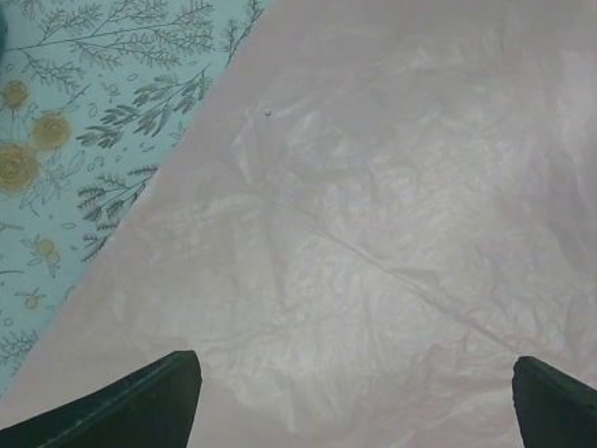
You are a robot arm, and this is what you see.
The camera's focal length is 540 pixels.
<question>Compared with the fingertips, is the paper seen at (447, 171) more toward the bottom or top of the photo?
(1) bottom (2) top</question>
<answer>(2)</answer>
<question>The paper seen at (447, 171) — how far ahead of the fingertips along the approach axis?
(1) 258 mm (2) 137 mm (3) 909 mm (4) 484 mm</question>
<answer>(1)</answer>
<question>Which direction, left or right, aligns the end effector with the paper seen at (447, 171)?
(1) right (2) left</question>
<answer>(1)</answer>
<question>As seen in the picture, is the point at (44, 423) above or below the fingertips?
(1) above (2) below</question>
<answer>(2)</answer>
